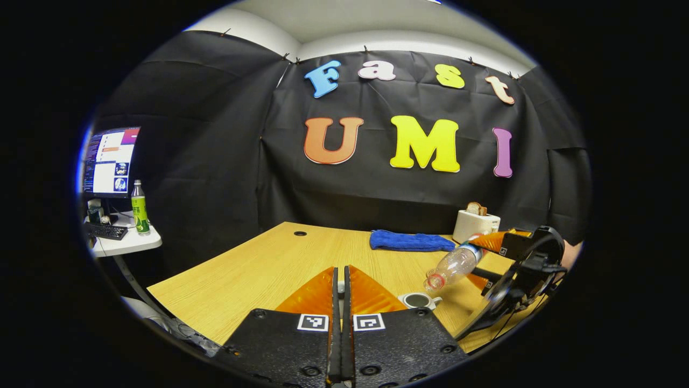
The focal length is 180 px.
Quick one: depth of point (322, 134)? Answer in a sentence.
Point (322, 134) has a depth from the camera of 82.7 centimetres.
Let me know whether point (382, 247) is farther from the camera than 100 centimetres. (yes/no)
no
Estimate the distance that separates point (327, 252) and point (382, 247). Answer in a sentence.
Measured point to point, point (327, 252) and point (382, 247) are 19.8 centimetres apart.
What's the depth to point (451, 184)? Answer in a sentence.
From the viewpoint of this photo, point (451, 184) is 66.0 centimetres away.
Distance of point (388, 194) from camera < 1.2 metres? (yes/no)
yes
